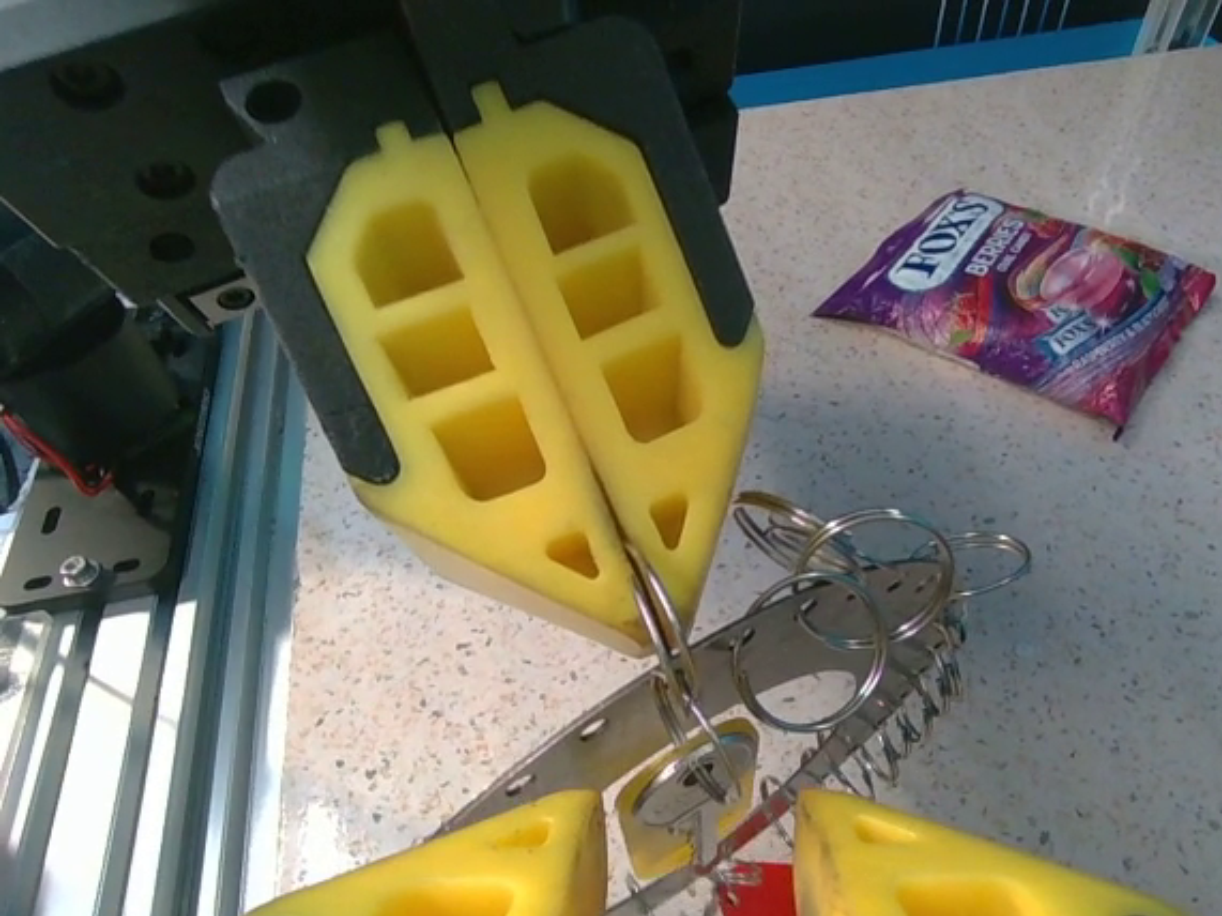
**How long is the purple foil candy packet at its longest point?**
It measures roughly 16.2 cm.

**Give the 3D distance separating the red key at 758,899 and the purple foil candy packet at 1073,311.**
That's roughly 30.9 cm.

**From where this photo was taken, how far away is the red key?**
Its depth is about 26.7 cm.

